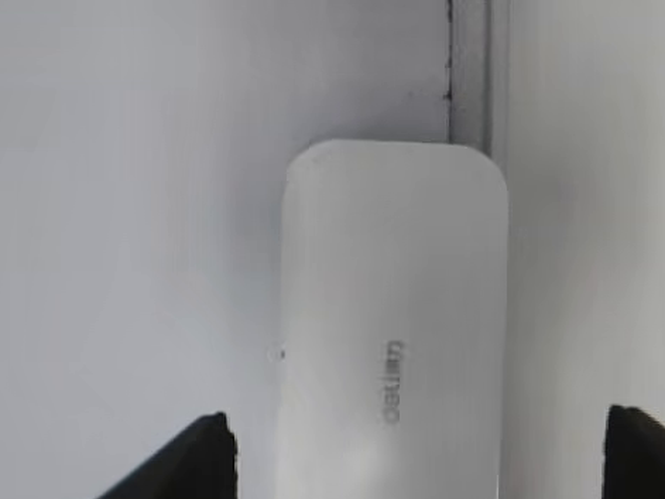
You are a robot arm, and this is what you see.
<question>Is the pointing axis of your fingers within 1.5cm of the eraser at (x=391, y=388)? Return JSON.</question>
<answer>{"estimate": false}</answer>
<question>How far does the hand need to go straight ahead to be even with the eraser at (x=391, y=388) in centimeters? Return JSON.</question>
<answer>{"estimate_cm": 7.0}</answer>
